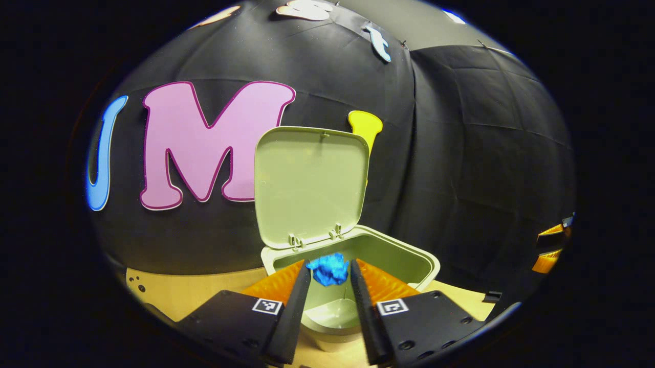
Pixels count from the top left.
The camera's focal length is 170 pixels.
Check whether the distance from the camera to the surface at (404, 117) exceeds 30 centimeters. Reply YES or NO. YES
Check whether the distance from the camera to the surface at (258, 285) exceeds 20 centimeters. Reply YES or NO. NO
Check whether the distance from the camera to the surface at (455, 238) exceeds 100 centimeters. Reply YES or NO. NO
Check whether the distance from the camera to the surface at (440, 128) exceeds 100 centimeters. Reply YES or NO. NO
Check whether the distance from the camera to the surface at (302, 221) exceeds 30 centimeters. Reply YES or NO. NO
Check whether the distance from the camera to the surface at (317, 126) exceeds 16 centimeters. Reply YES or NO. YES
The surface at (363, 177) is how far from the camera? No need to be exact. 31 centimeters
